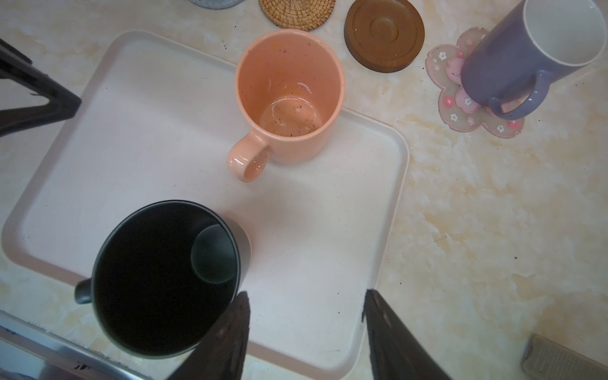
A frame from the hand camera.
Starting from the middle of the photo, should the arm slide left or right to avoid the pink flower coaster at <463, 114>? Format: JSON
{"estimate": "left"}
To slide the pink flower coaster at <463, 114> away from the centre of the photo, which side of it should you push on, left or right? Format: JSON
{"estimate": "left"}
